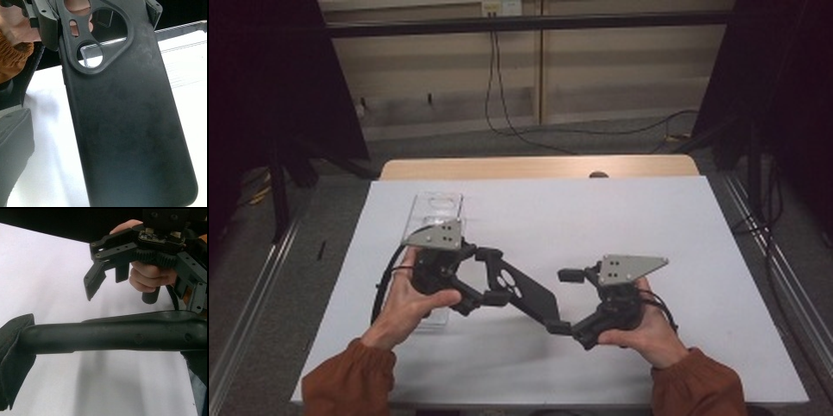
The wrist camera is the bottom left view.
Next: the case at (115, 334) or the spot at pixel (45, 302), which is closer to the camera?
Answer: The case at (115, 334).
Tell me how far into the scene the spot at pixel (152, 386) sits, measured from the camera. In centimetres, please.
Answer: Estimated at 24.9 centimetres.
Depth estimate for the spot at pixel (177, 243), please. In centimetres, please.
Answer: Its depth is about 19.8 centimetres.
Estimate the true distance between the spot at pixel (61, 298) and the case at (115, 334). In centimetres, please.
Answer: Just about 28.0 centimetres.
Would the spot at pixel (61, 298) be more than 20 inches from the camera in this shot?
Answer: No.
